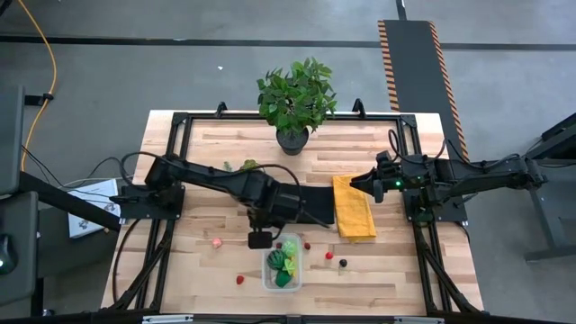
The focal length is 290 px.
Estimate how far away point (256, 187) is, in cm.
59.4
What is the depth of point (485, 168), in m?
0.738
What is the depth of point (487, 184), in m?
0.828
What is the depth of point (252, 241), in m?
0.715
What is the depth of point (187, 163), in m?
0.631
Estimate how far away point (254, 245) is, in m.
0.713
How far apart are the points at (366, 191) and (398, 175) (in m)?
0.097
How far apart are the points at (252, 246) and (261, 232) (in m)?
0.039
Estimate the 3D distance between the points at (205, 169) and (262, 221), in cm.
22.7
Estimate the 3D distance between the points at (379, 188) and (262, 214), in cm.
30.6
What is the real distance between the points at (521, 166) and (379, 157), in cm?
35.0
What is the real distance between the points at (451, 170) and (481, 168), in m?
0.077
